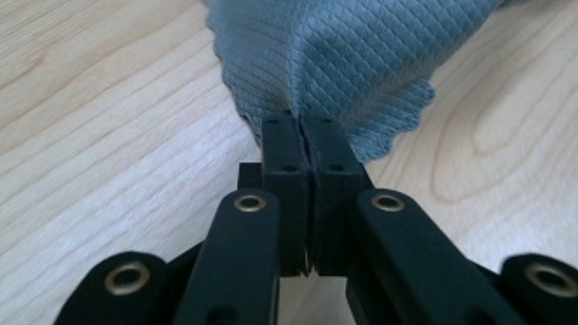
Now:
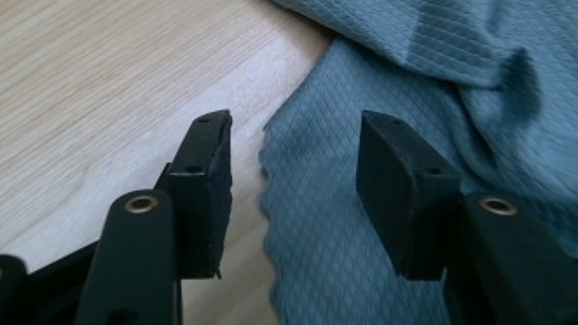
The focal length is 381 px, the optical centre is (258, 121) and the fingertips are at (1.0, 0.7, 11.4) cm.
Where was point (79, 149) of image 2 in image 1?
[42, 35]
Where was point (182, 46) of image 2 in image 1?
out of view
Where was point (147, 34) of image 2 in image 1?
out of view
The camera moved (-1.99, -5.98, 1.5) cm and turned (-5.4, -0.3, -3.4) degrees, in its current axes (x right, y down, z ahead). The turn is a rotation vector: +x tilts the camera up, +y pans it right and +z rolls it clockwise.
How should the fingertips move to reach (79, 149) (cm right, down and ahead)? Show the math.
Same point in image 1: (42, 35)
Lens distortion: small
Without the rotation = (42, 35) rotated by (5.4, 0.3, 3.4) degrees = (45, -16)
Parallax in y = -16 - 149 = -165 px
Pixels from centre = -16 - 121 = -137 px
Depth = (focal length * move down - pixels from centre * move ahead) / parallax = (381 * (-5.98) - (-137) * 1.5) / (-165) = (-2278.38 - (-205.5)) / (-165) = -2072.88 / (-165) = 12.6 cm
Right of the camera = (x - centre x) * depth / focal length = (79 - 258) * 12.6 / 381 = -5.9 cm
Down from the camera = (y - centre y) * depth / focal length = (149 - 121) * 12.6 / 381 = 0.9 cm
Offset = (right, down, depth) - fingertips = (-5.9, 0.9, 12.6) - (1.0, 0.7, 11.4) = (-6.9, 0.2, 1.2) cm
Between the fingers? no
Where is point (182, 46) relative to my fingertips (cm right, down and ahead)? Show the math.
Same point in image 1: out of view, so can't triangulate
Depth by eye: about 14.2 cm
Right of the camera = (x - centre x) * depth / focal length = (182 - 258) * 14.2 / 381 = -2.8 cm
Down from the camera = (y - centre y) * depth / focal length = (46 - 121) * 14.2 / 381 = -2.8 cm
Offset = (right, down, depth) - fingertips = (-2.8, -2.8, 14.2) - (1.0, 0.7, 11.4) = (-3.8, -3.5, 2.8) cm
Between the fingers? no
